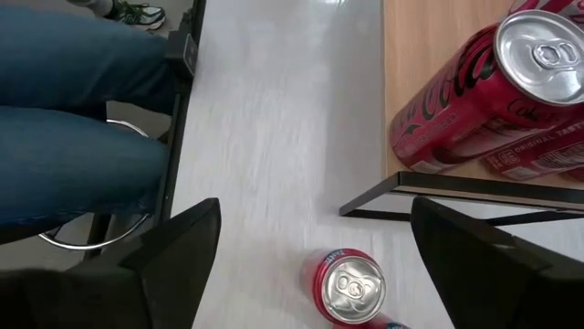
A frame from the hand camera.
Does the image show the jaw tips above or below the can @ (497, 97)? below
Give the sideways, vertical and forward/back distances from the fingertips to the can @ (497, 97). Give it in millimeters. right: 95; up: 36; forward: 56
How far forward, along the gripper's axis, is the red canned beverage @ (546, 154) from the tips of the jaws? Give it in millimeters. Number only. 97
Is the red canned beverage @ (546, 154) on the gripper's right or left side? right
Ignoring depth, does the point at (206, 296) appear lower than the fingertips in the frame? yes
